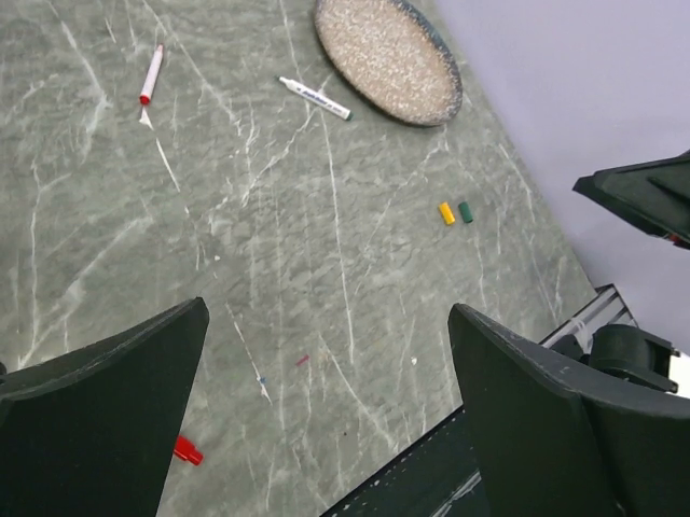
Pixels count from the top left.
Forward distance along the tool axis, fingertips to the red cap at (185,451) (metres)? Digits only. 0.011
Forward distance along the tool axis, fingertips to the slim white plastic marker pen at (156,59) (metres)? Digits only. 0.369
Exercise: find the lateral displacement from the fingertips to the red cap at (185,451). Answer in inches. 4.7 left
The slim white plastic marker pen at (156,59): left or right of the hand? left
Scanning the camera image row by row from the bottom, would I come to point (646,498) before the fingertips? yes
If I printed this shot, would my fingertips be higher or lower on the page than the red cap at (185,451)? higher
